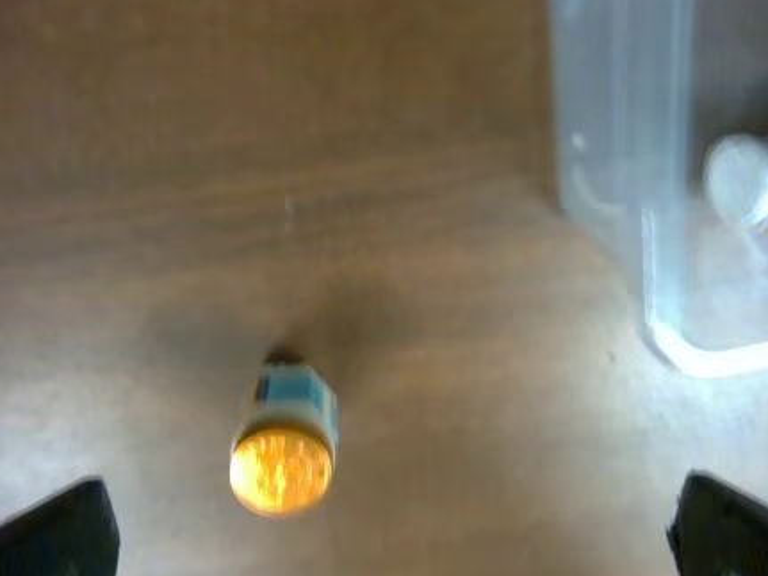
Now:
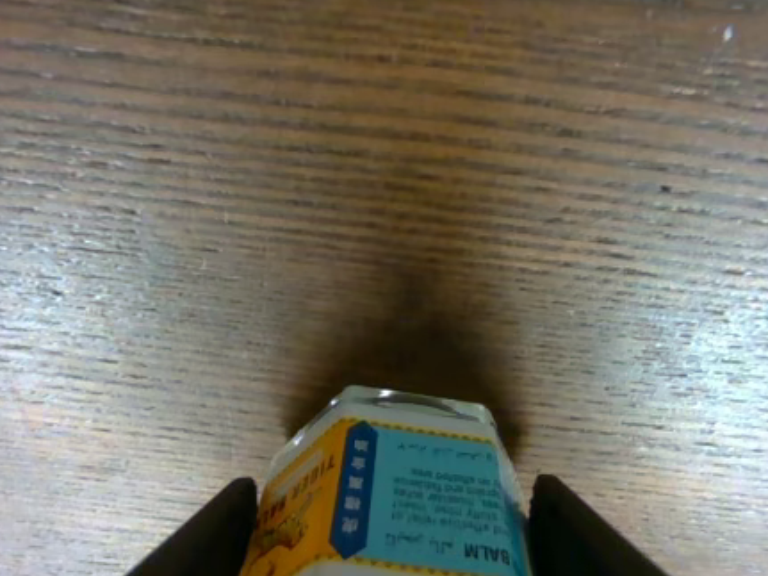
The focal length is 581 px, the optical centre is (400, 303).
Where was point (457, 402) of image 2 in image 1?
[292, 365]
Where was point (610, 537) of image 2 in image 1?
on the gripper
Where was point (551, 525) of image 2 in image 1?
on the gripper
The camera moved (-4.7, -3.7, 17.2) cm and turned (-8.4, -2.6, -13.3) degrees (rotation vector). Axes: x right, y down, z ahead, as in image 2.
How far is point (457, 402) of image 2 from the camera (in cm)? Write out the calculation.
Same point in image 1: (292, 365)
Lens distortion: small
With the camera's turn undone = (292, 365) rotated by (8.4, 2.6, 13.3) degrees = (318, 257)
Shift in y = 257 - 402 = -145 px
Pixels from centre = 257 - 303 = -46 px
Depth = (focal length * move down - pixels from centre * move ahead) / shift = (581 * (-3.7) - (-46) * 17.2) / (-145) = (-2149.7 - (-791.2)) / (-145) = -1358.5 / (-145) = 9.4 cm
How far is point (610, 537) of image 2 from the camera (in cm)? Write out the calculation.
Same point in image 1: it moves with the camera, so can't triangulate
Estimated depth: about 7.1 cm
